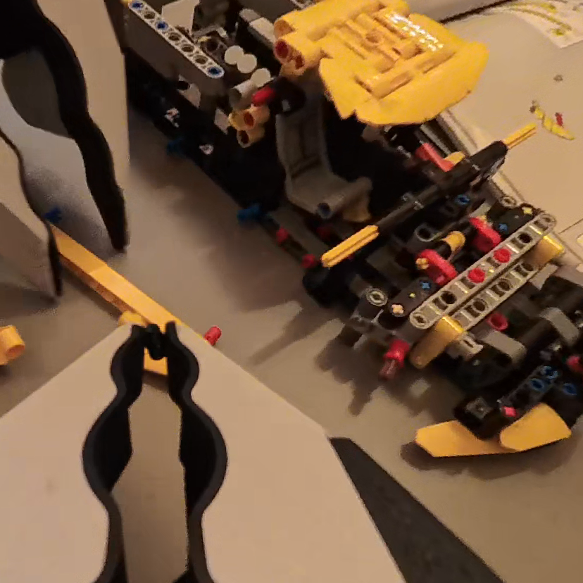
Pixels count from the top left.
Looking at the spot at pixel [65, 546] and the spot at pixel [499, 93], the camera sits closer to the spot at pixel [65, 546].
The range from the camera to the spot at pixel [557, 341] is 0.221 m.
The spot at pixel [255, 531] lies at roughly 0.074 m from the camera.
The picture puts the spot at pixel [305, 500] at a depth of 0.082 m.
